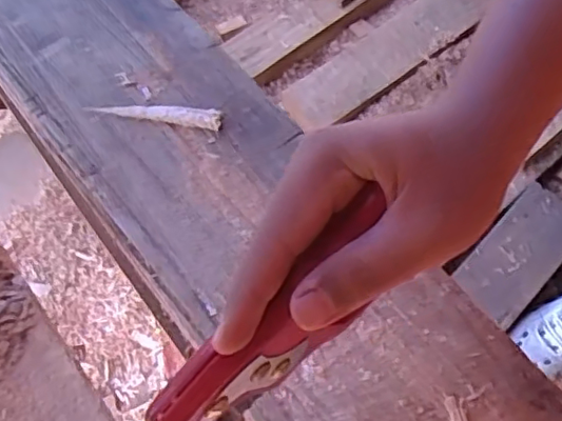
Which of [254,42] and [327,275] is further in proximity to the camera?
[254,42]

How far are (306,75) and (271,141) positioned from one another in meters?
0.94

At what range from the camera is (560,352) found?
1.01 meters

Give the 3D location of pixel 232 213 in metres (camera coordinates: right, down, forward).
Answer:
(-0.033, 0.002, 0.445)

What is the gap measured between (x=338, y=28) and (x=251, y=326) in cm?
122.0

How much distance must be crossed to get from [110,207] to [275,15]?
105.4cm

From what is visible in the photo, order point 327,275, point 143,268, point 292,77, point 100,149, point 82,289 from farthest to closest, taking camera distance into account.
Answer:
point 292,77 > point 82,289 > point 100,149 > point 143,268 > point 327,275

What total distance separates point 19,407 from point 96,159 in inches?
7.07

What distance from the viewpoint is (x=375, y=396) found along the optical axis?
14.93 inches

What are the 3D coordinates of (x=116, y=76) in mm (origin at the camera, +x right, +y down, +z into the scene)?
(-130, -107, 513)

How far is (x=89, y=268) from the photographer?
1220mm

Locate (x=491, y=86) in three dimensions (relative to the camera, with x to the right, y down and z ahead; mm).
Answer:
(94, -55, 284)

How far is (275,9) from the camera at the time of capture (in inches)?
56.17

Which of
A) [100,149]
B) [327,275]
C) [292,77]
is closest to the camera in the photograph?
[327,275]

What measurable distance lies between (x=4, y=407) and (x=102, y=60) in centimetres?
27.5

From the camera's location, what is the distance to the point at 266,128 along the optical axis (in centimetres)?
48.0

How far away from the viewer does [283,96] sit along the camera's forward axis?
129.4 centimetres

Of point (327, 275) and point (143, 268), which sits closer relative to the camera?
point (327, 275)

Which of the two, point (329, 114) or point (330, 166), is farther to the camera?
point (329, 114)

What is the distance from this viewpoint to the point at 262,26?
140.2cm

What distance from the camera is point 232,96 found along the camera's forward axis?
496 millimetres

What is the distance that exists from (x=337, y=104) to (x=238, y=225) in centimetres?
87.4

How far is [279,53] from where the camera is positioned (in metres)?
1.35
